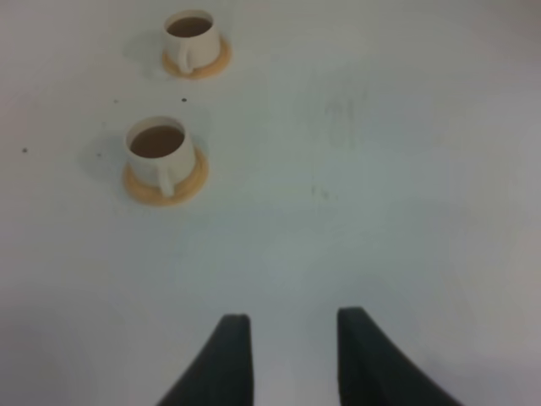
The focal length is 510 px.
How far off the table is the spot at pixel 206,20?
44 mm
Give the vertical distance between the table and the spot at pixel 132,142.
46 mm
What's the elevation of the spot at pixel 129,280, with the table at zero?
0 mm
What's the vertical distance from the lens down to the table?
370 mm
